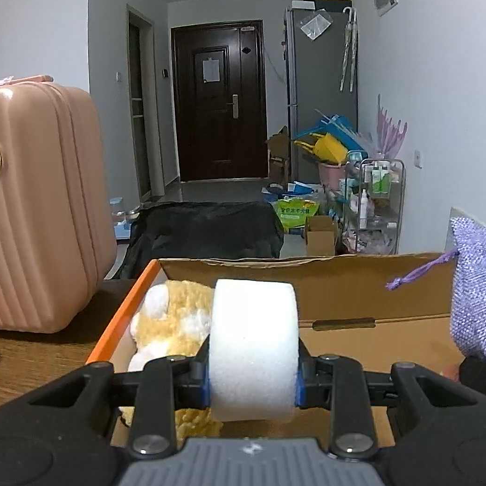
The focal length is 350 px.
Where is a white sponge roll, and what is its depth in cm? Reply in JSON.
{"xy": [254, 337], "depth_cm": 11.3}
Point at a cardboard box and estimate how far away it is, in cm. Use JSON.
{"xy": [321, 230], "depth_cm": 195.4}
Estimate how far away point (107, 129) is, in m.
2.498
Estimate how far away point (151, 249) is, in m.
1.112
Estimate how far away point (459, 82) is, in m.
1.031
